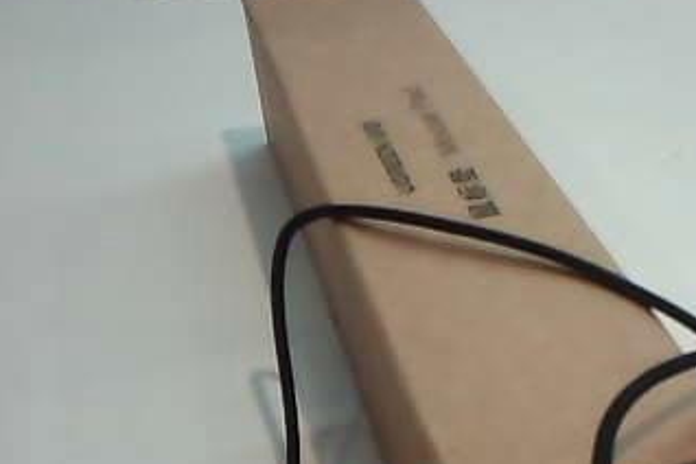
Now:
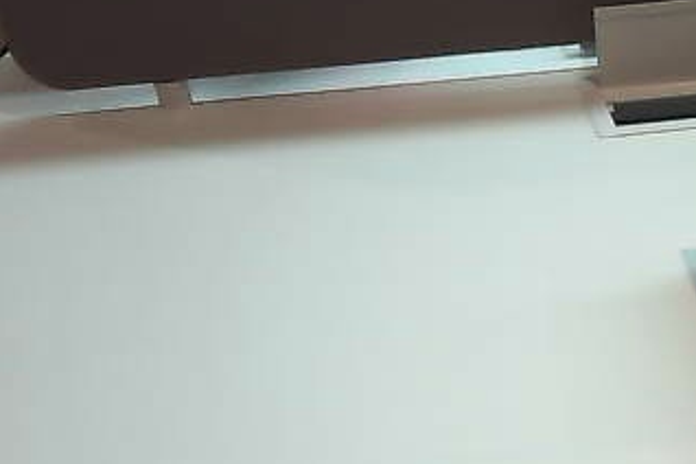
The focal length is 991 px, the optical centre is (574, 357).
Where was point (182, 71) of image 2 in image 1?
out of view
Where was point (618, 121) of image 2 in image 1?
out of view
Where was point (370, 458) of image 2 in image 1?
out of view
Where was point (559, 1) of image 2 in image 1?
out of view
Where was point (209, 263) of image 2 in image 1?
out of view
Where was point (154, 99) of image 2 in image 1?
out of view
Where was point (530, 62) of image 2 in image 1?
out of view
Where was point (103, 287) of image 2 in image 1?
out of view
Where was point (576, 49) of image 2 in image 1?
out of view
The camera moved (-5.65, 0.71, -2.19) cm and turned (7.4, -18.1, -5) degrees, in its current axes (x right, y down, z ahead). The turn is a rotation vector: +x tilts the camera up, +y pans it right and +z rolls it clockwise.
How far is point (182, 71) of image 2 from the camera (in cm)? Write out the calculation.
In image 1: out of view, so can't triangulate
Depth by eye: about 74.2 cm
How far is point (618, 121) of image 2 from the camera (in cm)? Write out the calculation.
In image 1: out of view, so can't triangulate
Depth by eye: about 66.8 cm
